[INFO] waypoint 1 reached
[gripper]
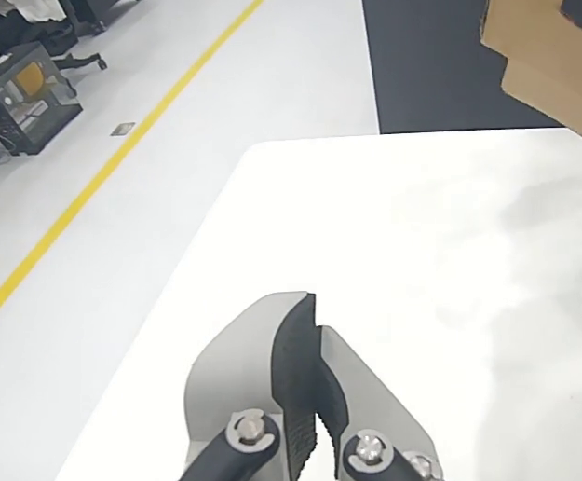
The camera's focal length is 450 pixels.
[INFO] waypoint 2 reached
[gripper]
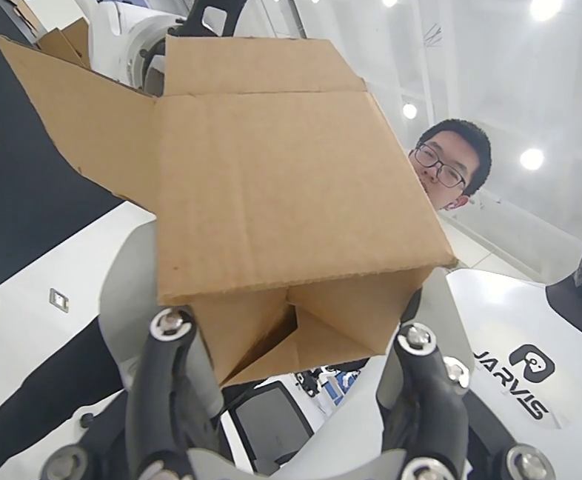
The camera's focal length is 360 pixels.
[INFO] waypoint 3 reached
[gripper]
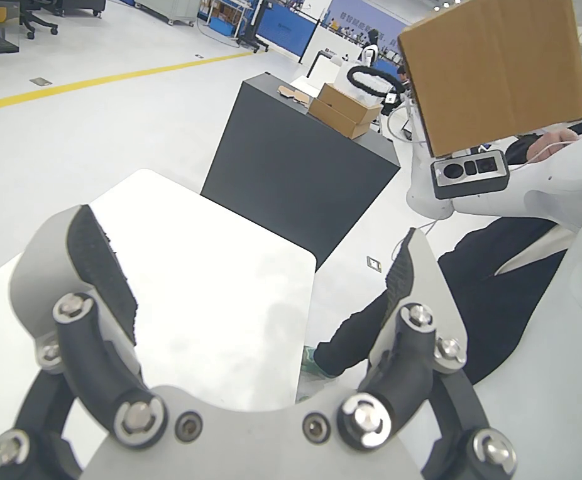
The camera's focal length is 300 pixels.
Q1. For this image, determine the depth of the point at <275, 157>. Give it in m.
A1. The depth is 1.28 m.

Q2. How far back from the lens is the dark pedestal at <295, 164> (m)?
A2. Roughly 1.28 m.

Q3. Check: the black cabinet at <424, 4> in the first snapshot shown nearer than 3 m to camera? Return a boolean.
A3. True

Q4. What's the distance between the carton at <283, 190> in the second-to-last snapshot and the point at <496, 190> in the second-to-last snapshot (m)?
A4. Roughly 5.10 m.

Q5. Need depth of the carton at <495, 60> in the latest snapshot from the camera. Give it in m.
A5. It's about 0.16 m away.

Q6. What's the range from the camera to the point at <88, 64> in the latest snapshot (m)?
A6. Its depth is about 2.47 m.

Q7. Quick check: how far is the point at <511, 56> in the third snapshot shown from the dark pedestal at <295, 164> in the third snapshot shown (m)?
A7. My estimate is 1.15 m.

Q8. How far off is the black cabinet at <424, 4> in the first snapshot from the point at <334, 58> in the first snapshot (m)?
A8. Around 1.55 m, point to point.

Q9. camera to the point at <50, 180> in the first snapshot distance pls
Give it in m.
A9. Around 2.42 m.

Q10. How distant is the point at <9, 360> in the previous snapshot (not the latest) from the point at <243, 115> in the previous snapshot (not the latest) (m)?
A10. roughly 1.70 m

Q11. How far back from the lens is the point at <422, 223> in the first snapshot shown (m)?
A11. Estimated at 0.55 m.

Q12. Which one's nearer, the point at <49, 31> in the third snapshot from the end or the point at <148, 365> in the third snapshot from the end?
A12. It looks like the point at <148, 365> in the third snapshot from the end is nearer.

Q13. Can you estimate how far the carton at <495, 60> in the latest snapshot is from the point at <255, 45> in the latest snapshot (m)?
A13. Best guess: 6.62 m.

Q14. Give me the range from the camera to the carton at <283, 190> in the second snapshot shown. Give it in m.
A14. It's 0.10 m away.

